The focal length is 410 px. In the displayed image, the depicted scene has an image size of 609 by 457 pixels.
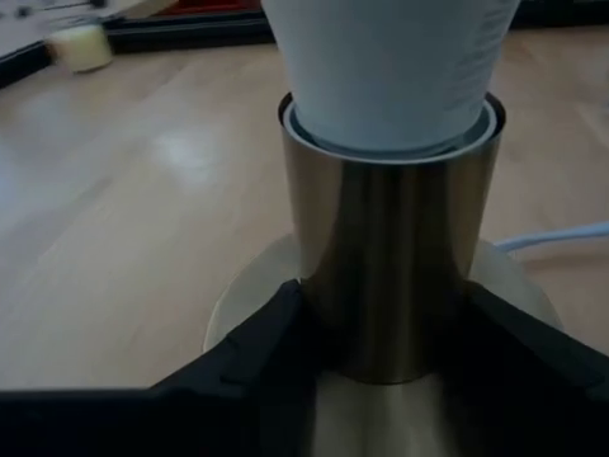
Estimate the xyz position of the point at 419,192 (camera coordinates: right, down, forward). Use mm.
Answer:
(18, -6, 63)

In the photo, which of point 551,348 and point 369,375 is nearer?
point 551,348

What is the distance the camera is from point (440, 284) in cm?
7.7

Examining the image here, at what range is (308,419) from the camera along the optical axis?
0.091 meters

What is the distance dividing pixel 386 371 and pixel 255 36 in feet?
1.268

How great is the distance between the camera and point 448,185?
0.063 metres

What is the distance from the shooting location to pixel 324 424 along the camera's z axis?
0.298ft

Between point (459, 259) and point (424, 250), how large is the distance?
0.033 ft

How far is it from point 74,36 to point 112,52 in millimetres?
42

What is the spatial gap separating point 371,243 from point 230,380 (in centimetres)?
3.1

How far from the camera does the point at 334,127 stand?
0.206ft

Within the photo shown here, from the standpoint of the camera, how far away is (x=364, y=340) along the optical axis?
85 millimetres

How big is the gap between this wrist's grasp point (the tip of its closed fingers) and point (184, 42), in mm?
392

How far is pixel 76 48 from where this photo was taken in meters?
0.398

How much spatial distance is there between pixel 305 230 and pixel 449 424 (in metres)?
0.053

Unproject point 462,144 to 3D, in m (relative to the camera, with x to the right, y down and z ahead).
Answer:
(0.025, -0.013, 0.062)

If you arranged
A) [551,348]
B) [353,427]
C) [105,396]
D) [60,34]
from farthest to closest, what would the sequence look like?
[60,34] > [353,427] > [551,348] > [105,396]

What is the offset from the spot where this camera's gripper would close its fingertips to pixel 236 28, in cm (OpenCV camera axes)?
(-8.5, -21.1, 29.3)

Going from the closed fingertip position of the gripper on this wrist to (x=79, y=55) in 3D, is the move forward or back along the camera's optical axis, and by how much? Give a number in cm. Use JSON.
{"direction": "forward", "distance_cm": 29.3}

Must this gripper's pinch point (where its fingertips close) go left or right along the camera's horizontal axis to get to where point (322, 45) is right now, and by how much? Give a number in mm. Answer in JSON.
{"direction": "left", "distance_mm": 18}

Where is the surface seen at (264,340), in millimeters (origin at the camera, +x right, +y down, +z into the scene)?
(-7, 20, 74)

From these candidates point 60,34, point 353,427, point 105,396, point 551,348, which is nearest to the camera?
point 105,396

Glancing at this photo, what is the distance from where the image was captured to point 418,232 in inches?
2.67

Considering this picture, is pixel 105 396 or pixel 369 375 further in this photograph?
pixel 369 375

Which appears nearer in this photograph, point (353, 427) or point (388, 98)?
point (388, 98)

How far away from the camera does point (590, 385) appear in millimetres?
55
